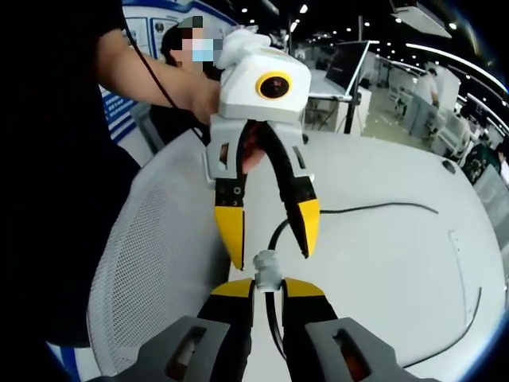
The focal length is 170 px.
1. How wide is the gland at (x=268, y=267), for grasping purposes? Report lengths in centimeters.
1.8 centimetres.
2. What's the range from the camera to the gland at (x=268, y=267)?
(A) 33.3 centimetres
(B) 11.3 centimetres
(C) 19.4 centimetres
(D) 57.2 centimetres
B
